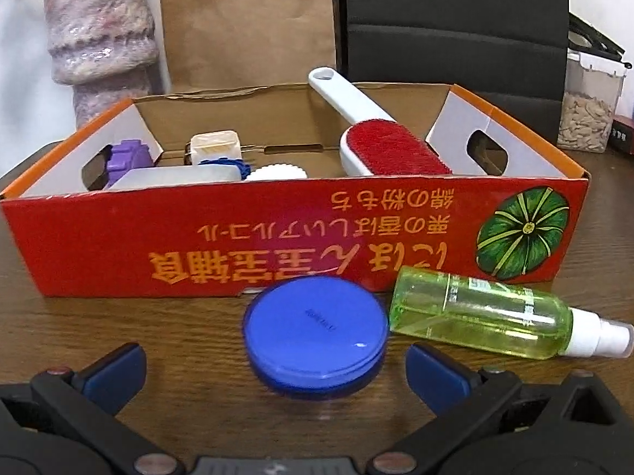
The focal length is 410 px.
**Would it be a mistake to say the mottled vase near 98,17 is farther from the camera than the blue cap near 313,333?**
no

**By the rule that equal-sized things look smaller with distance, which of two equal-sized objects at these positions would seem largest, the mottled vase near 98,17 or the blue cap near 313,333?**
the blue cap

**Which side of the red box near 192,239 do I nudge, left or right, so it ends up farther from the middle of the image?**
right

**If the mottled vase near 98,17 is pushed straight away from the white cap near 593,335, which way does the mottled vase near 98,17 slide in the image, right or left?**
left

**Going to the mottled vase near 98,17 after the blue cap near 313,333, would the gripper head left or right?**
left

**With pixel rows counted downward from the top edge, which has the smaller row number, the white cap near 593,335 or the mottled vase near 98,17?**
the mottled vase

